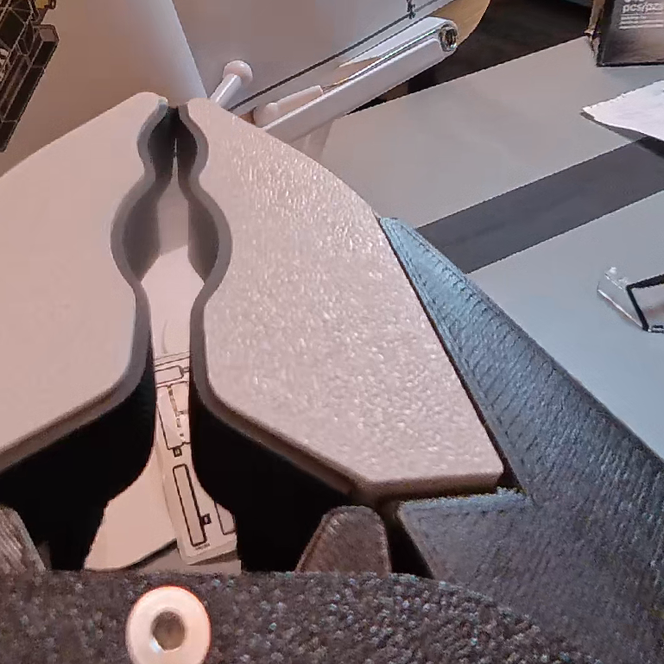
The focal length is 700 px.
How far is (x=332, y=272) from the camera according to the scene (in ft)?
0.293

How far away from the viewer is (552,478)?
0.075 m

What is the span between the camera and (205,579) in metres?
0.058

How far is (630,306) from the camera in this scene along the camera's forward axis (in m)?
0.403

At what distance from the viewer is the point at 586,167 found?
0.491 metres

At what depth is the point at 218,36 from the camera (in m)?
0.220

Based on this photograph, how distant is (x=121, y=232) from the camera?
88 mm

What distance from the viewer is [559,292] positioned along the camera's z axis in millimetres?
412
